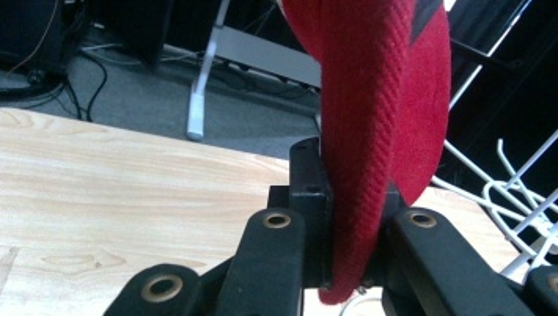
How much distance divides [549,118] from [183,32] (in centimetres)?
184.0

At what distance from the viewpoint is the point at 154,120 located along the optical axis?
1489mm

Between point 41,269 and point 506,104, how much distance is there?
1.555 m

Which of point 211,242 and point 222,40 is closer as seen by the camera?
point 211,242

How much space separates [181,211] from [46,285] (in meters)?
0.136

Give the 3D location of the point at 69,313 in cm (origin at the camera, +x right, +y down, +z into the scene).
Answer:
(-15.7, 11.7, 26.5)

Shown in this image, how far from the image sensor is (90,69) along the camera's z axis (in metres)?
1.589

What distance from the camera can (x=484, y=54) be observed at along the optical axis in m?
1.258

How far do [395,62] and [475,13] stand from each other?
1.849 m

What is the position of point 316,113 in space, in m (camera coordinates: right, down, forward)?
(0.243, -0.281, 2.166)

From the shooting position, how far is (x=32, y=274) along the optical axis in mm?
276

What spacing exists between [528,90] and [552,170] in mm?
326

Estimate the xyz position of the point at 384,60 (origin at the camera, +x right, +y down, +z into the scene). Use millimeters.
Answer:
(20, -19, 64)

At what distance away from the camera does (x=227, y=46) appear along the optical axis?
1.640 metres

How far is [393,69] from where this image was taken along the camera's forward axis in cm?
6.4

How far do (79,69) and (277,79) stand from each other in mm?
1178

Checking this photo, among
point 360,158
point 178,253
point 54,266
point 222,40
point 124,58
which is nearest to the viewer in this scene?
point 360,158

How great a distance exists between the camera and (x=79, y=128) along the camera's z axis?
0.419 metres

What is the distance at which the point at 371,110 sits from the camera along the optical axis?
6.8 cm

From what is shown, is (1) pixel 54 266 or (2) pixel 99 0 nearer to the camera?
(1) pixel 54 266

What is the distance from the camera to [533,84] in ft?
4.179

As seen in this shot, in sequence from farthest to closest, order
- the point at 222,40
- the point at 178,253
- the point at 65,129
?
the point at 222,40 > the point at 65,129 > the point at 178,253

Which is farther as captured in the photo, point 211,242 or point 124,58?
point 124,58
